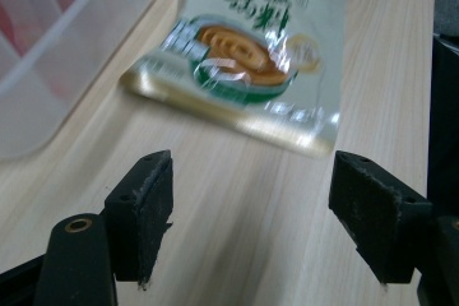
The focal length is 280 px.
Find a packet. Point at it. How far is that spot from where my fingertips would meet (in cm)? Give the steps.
Where the fingertips would meet: at (251, 171), depth ≈ 11.4 cm
Packet: at (242, 66), depth ≈ 17.4 cm
Forward = object depth - fingertip depth = 17.4 - 11.4 = 6.0 cm
Right of the fingertips ≈ 0.0 cm
Down from the fingertips ≈ -6.2 cm
Straight-line distance = √(forward² + right² + down²) = √(6.0² + 0.0² + (-6.2)²) = 8.6 cm
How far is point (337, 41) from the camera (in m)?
0.197
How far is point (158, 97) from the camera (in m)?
0.159
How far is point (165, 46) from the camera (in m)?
0.174
